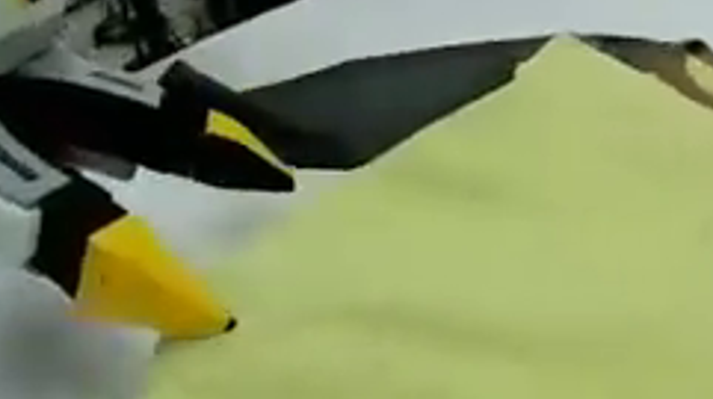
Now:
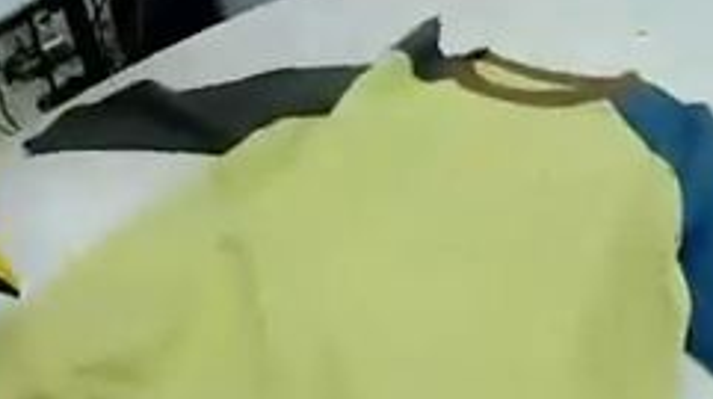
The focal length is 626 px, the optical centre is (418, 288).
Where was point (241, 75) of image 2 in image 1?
[276, 78]
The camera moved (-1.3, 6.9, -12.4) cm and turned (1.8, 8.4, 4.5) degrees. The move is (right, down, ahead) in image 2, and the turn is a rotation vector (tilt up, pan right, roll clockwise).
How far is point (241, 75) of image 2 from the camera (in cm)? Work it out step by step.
In image 1: (276, 78)
Lens distortion: too large to triangulate
Depth by eye ≈ 54.1 cm
